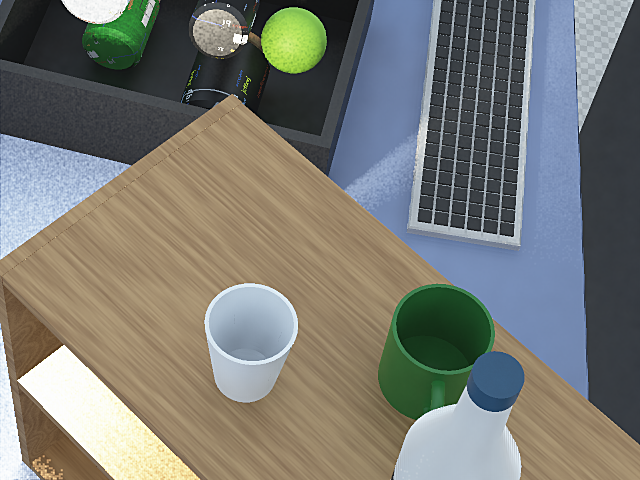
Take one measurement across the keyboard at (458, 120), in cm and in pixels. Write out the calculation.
Physical span ~ 12.9 cm
Edge pixels: (420, 118), (527, 125)
Span in pixels = sqrt((527 - 420)**2 + (125 - 118)**2) = 107 px
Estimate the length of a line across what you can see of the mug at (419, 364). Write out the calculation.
Physical span ~ 10.8 cm
Edge pixels: (393, 406), (467, 291)
Span in pixels = sqrt((467 - 393)**2 + (406 - 291)**2) = 137 px
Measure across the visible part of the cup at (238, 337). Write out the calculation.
Physical span ~ 6.5 cm
Edge pixels: (205, 322), (285, 359)
Span in pixels = sqrt((285 - 205)**2 + (359 - 322)**2) = 88 px
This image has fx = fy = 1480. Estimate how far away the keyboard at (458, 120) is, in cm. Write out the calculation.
Depth = focal length * physical span / span in pixels = 1480 * 12.9 / 107 = 178.4 cm
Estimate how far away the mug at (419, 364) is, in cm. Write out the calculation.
Depth = focal length * physical span / span in pixels = 1480 * 10.8 / 137 = 116.7 cm
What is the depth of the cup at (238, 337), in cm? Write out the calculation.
Depth = focal length * physical span / span in pixels = 1480 * 6.5 / 88 = 109.3 cm
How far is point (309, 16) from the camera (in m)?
1.698
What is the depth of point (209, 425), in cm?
113.2
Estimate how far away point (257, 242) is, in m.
1.227
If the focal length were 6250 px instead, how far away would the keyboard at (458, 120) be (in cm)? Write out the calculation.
Depth = focal length * physical span / span in pixels = 6250 * 12.9 / 107 = 753.5 cm
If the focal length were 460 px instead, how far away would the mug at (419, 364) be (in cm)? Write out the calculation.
Depth = focal length * physical span / span in pixels = 460 * 10.8 / 137 = 36.3 cm
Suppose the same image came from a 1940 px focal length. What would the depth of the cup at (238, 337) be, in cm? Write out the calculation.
Depth = focal length * physical span / span in pixels = 1940 * 6.5 / 88 = 143.3 cm
